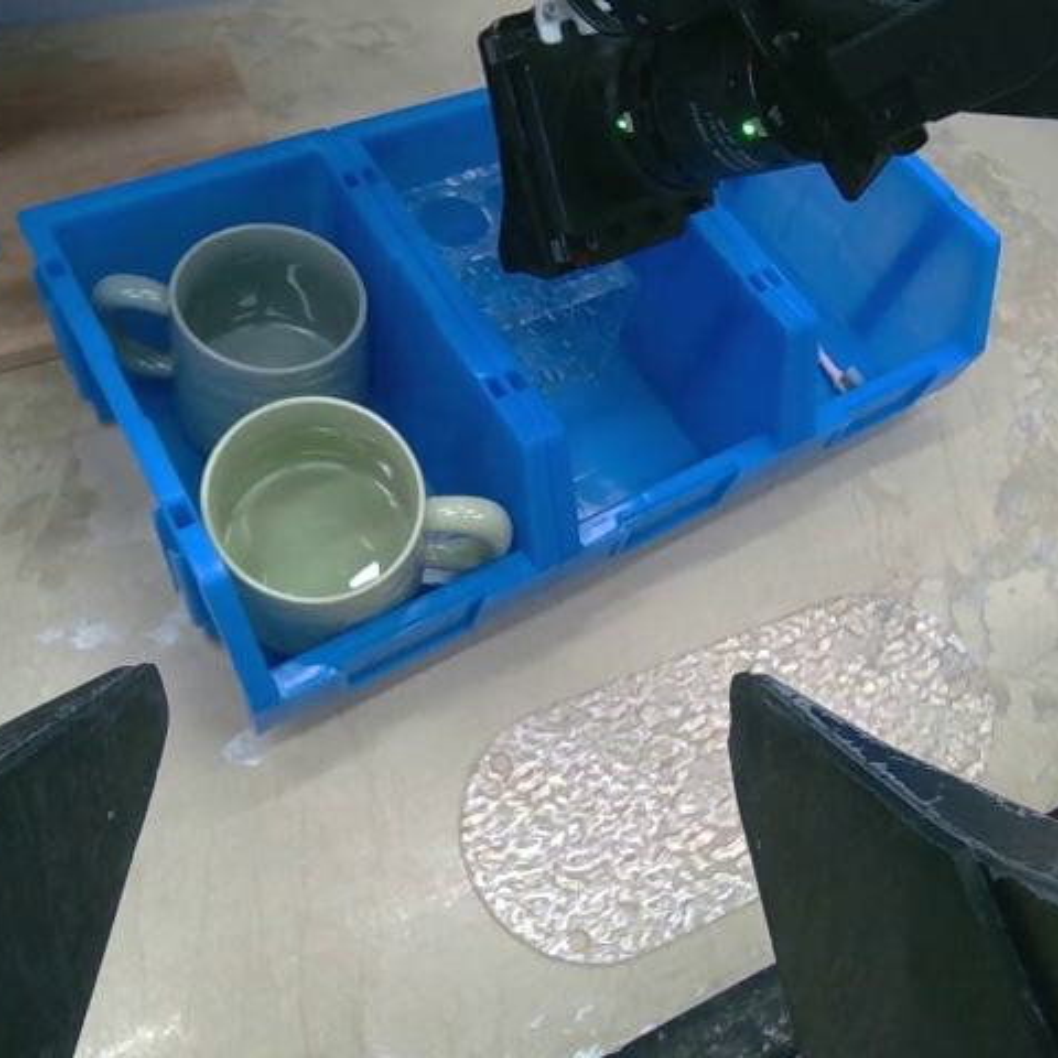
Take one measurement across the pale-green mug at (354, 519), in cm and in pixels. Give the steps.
Physical size ≈ 9.7 cm
Edges: (296, 398), (396, 604)
Size in pixels = √((396 − 296)² + (604 − 398)²) = 229 px
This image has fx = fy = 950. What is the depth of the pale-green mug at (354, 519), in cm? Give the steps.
Distance from the camera = focal length × physical size ÷ size in pixels = 950 × 9.7 ÷ 229 = 40.2 cm
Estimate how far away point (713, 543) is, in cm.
52.4
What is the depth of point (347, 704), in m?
0.450
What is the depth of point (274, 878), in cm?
41.0
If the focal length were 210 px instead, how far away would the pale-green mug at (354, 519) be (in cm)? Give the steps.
Distance from the camera = focal length × physical size ÷ size in pixels = 210 × 9.7 ÷ 229 = 8.9 cm
